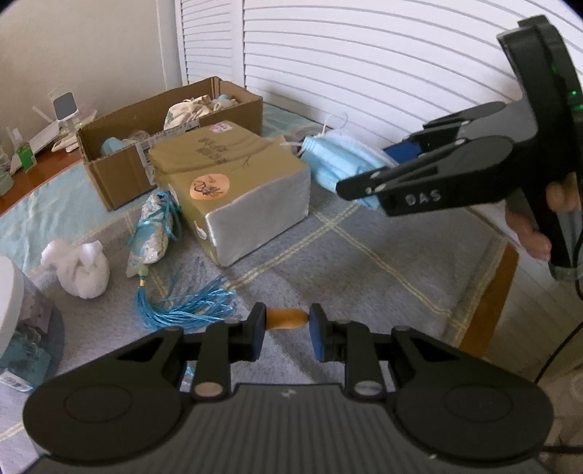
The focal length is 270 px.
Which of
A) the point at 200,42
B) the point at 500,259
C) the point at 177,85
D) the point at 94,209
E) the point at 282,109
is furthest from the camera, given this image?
the point at 177,85

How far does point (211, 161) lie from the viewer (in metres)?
0.20

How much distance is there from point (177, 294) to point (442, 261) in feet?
0.74

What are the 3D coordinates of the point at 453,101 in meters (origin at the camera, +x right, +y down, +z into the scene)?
(0.189, -0.163, 0.234)

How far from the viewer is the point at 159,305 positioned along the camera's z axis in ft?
0.62

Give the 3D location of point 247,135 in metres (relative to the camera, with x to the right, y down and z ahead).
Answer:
(-0.038, -0.104, 0.239)

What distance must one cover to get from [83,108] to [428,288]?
102.8cm

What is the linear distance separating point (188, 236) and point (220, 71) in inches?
23.39

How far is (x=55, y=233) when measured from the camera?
0.770 ft

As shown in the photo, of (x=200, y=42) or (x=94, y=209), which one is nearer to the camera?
(x=94, y=209)

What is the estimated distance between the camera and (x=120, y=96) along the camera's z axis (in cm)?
70.0

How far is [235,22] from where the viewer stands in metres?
0.40

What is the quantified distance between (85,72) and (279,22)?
2.281 ft

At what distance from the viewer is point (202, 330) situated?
176 mm

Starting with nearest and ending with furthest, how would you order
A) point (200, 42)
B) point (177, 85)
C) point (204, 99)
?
point (204, 99)
point (200, 42)
point (177, 85)

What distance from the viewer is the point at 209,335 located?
0.289 ft

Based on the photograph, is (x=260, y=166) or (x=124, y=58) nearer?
(x=260, y=166)

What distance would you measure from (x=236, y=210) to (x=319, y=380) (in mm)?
125

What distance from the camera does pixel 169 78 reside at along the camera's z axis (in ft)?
2.54

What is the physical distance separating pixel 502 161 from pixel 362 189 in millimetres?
94

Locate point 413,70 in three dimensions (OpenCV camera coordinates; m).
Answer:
(0.151, -0.210, 0.250)

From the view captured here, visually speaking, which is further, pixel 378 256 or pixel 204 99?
pixel 204 99

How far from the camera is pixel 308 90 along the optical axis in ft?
1.30
